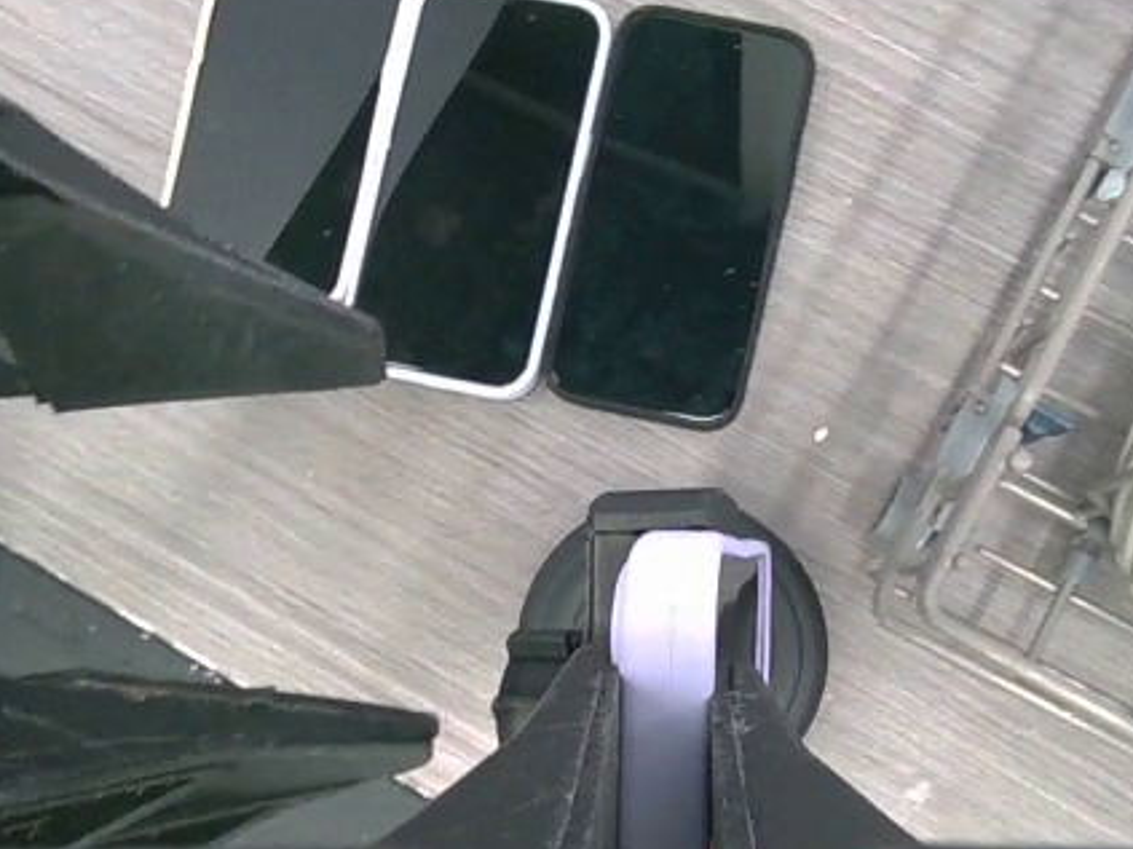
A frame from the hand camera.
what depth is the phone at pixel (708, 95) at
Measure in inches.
About 14.9 inches.
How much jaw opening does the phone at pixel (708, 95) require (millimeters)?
About 72 millimeters.
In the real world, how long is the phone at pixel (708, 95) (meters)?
About 0.149 meters.
